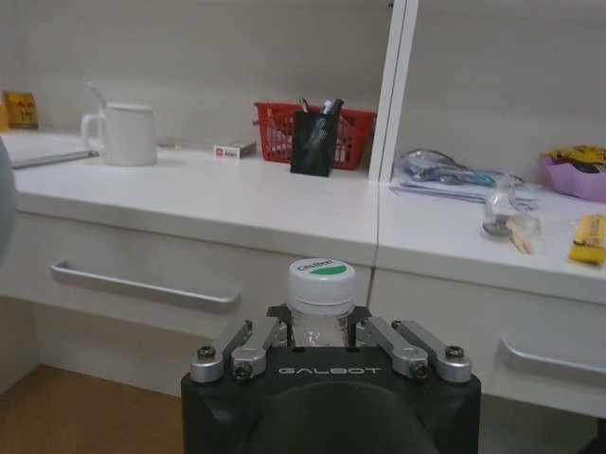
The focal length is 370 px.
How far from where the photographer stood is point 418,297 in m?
0.369

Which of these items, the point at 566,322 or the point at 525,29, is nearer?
the point at 566,322

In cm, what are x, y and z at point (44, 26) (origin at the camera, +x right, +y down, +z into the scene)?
(-65.9, -53.5, 96.0)

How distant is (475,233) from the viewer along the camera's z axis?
16.57 inches

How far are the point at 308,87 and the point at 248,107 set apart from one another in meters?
0.156

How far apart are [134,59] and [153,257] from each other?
746 mm

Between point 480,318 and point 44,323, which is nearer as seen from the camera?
point 480,318

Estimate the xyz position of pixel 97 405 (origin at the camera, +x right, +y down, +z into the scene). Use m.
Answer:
(-0.596, 0.521, 1.093)

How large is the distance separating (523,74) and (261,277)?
2.447 ft

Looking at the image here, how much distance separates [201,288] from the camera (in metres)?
0.416

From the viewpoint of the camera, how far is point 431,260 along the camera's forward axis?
0.355 m

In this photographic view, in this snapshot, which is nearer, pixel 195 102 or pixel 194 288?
pixel 194 288

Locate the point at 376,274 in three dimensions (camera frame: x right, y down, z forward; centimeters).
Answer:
(7.9, 4.5, 37.1)

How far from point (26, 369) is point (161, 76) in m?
1.018

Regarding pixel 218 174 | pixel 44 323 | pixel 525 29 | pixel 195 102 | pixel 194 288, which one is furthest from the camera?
pixel 44 323

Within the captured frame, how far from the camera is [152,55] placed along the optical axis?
36.44 inches

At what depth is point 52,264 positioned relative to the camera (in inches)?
17.50

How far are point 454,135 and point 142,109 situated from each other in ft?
2.153

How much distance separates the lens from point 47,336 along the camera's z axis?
3.934ft

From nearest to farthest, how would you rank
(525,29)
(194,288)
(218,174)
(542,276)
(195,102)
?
(542,276), (194,288), (218,174), (525,29), (195,102)

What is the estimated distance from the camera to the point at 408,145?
34.21 inches

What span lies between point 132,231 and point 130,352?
2.918ft

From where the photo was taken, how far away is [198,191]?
0.480 meters
